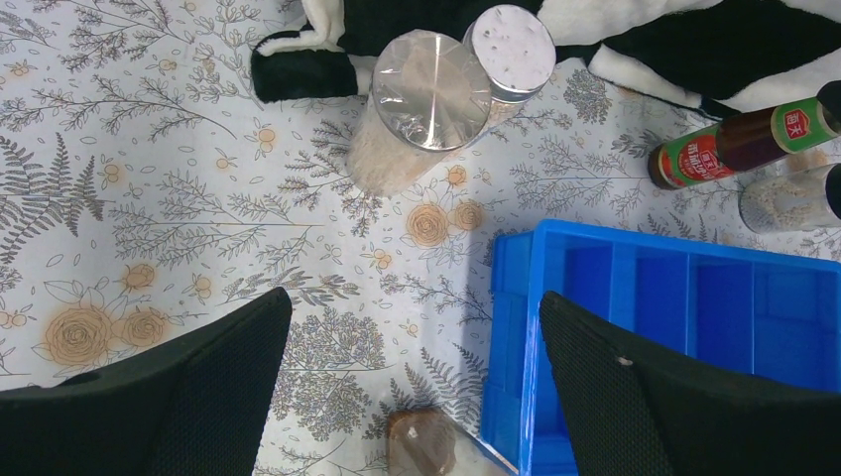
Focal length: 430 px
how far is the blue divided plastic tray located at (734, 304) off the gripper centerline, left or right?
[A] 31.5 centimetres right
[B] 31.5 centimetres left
[A]
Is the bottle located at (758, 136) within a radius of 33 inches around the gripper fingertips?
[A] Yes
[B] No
[A]
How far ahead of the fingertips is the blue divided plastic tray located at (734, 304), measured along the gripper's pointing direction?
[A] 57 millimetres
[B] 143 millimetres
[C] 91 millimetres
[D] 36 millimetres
[B]
